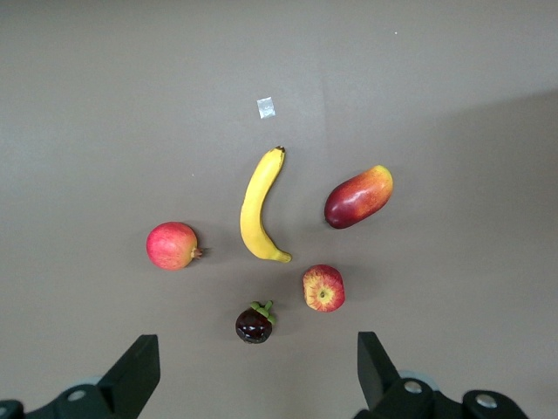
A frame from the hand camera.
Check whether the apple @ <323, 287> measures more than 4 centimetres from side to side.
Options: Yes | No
Yes

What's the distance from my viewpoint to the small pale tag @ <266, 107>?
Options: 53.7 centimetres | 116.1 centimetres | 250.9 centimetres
53.7 centimetres

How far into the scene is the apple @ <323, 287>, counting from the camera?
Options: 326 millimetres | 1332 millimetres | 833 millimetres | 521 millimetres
521 millimetres

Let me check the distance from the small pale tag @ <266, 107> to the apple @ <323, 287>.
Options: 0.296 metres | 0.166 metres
0.296 metres

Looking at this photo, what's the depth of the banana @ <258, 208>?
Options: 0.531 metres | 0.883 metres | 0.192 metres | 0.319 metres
0.531 metres

